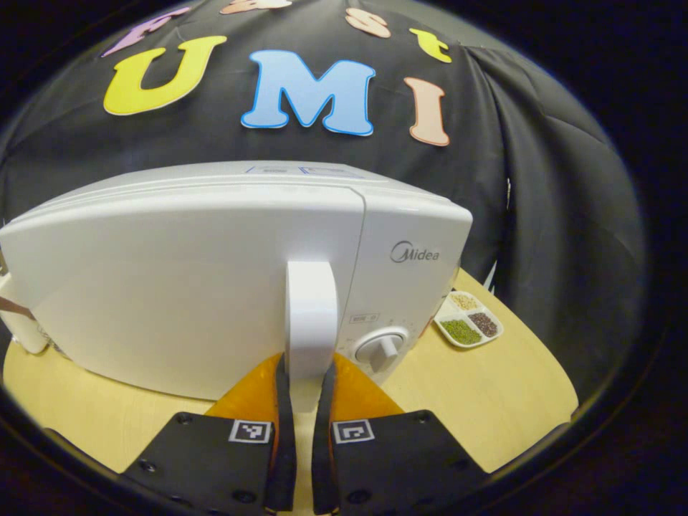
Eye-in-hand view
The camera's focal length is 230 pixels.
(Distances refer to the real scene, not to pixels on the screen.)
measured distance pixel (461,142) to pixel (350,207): 82.3 cm
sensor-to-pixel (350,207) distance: 10.7 cm
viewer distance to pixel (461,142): 64.9 cm
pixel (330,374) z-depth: 11.2 cm
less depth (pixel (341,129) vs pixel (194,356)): Pixel (194,356)
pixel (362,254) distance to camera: 12.0 cm
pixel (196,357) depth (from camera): 13.4 cm
